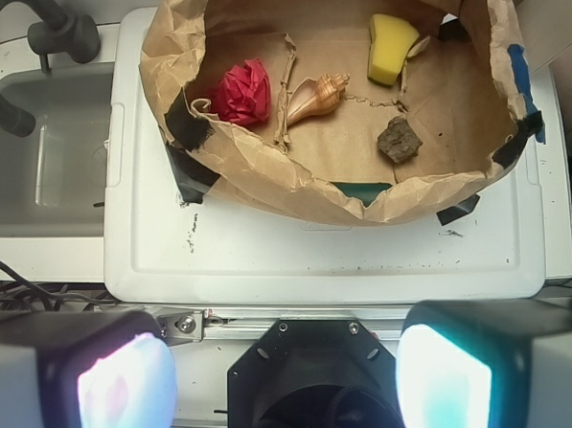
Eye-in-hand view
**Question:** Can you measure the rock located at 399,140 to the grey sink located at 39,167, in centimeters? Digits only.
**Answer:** 40.0

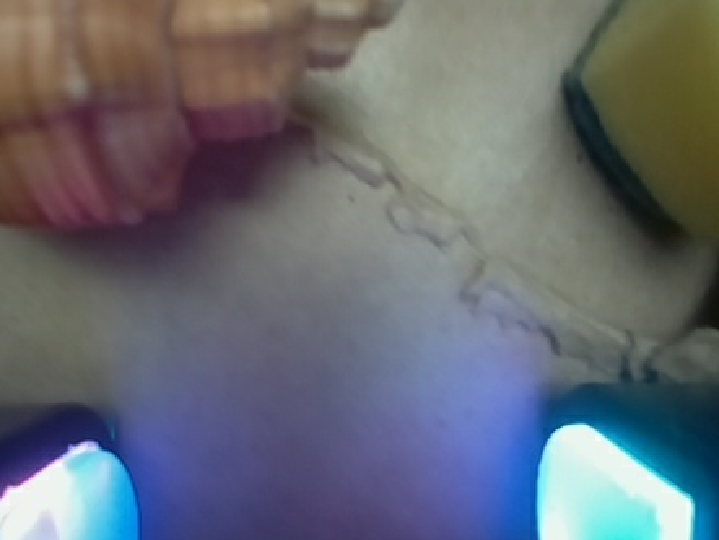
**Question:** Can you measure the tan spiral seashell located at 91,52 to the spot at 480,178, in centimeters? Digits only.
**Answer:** 4.7

